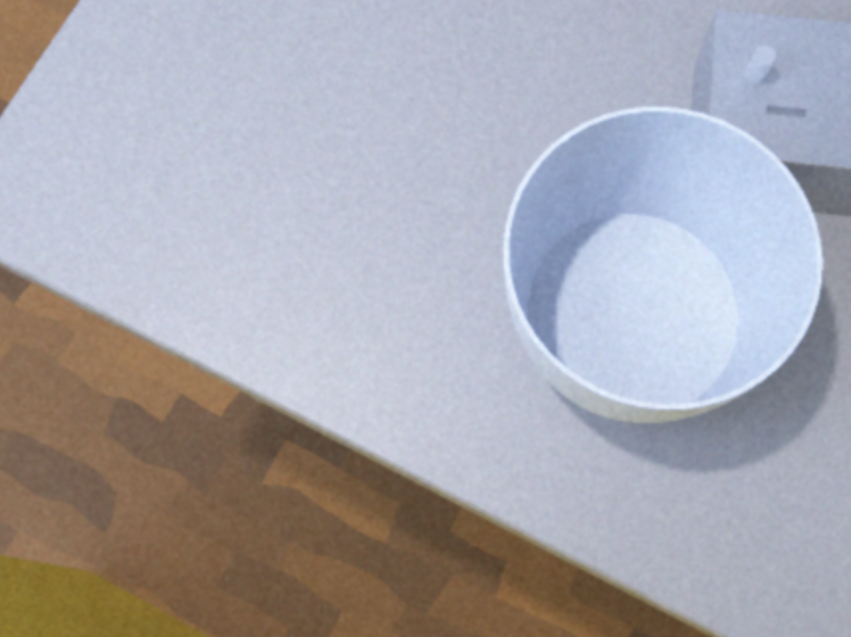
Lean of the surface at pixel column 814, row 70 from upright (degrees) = 90
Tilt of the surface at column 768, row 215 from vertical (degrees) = 6
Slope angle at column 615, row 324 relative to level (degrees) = 0
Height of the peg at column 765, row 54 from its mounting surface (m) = 0.024
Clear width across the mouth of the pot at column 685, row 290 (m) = 0.159
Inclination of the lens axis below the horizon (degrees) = 75
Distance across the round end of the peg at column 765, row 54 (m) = 0.012
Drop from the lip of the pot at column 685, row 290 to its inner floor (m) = 0.118
